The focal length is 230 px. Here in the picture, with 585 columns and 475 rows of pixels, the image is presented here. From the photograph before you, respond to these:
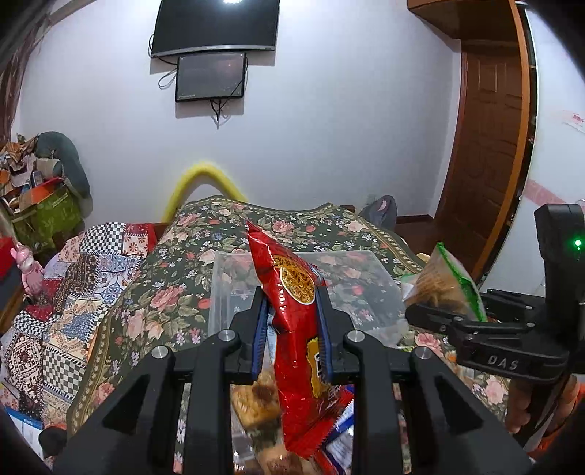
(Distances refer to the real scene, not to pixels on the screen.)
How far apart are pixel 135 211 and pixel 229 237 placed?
1.21 metres

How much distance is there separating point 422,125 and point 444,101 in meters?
0.42

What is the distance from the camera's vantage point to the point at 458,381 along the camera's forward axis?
0.04 metres

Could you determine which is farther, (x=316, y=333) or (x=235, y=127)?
(x=235, y=127)

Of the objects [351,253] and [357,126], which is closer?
[351,253]

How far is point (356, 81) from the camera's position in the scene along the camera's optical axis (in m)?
1.22

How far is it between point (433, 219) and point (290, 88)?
186.0 cm

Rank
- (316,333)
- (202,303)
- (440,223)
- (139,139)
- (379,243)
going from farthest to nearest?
(440,223) → (139,139) → (379,243) → (202,303) → (316,333)

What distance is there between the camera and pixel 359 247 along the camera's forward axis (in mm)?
544

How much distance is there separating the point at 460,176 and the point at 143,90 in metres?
2.54

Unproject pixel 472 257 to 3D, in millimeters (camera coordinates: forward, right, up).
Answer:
(1507, 1571, -187)

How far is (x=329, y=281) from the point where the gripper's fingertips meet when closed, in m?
0.27

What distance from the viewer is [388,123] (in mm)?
1440

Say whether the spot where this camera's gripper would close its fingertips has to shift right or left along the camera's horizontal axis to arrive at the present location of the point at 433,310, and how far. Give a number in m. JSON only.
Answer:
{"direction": "right", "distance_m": 0.107}

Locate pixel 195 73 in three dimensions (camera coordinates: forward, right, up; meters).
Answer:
(0.899, -0.533, 0.881)

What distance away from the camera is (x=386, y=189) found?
175.5 cm

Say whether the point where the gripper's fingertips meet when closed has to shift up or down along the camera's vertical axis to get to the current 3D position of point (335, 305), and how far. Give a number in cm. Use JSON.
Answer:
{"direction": "down", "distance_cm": 7.8}

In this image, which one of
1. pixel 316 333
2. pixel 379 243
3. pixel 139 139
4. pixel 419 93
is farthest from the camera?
pixel 419 93

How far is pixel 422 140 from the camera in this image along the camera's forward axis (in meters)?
1.59

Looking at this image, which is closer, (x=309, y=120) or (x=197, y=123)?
(x=197, y=123)

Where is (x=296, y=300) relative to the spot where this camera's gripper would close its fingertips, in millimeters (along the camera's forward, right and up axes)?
(-32, 2, 6)

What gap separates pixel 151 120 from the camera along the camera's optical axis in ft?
3.31

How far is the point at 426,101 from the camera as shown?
139.9 centimetres

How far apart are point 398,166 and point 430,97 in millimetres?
736

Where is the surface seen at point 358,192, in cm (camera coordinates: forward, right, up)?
(169.2, 51.2, 34.0)

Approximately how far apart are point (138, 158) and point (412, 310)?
1.51m

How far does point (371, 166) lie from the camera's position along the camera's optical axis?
5.246 ft
